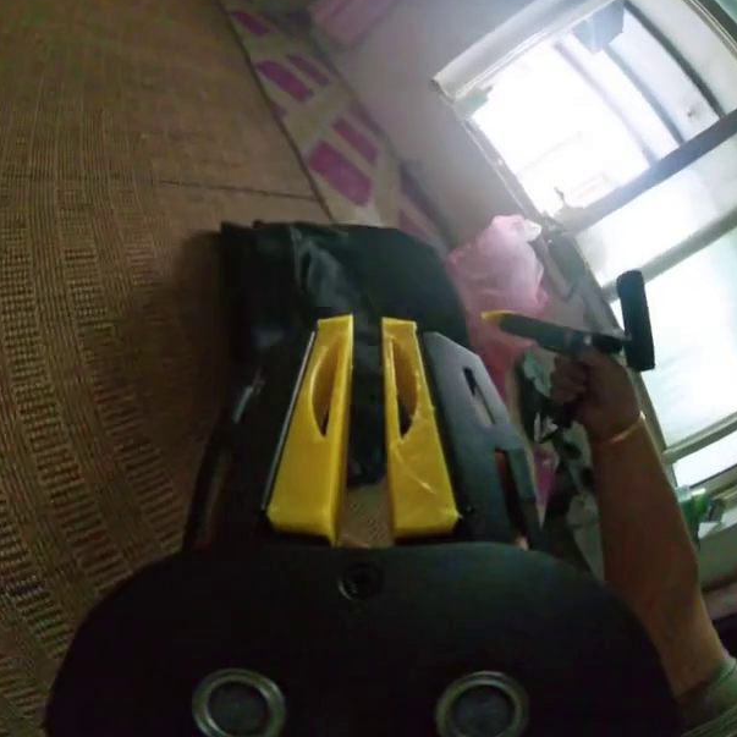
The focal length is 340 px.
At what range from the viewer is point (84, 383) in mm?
263

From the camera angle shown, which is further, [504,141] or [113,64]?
[504,141]

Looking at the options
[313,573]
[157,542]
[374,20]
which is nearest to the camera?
[313,573]

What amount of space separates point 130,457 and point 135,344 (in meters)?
0.12

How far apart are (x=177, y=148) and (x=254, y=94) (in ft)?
1.30

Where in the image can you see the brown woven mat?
(1, 234)

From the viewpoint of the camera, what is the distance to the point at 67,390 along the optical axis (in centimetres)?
24.8

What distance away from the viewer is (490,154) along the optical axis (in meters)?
1.26

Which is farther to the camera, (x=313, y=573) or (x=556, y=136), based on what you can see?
(x=556, y=136)

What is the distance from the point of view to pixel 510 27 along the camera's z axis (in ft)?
3.16

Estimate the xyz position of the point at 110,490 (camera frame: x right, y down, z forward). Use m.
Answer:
(-0.224, 0.115, 0.247)

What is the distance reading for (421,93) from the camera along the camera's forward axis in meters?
1.26

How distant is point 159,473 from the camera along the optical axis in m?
0.29

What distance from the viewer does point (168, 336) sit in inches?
13.62

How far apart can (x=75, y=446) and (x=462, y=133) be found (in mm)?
1629

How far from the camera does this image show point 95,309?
0.29 metres

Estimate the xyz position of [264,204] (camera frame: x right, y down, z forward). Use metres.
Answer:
(-0.185, -0.283, 0.547)

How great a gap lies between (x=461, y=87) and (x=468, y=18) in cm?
36.0
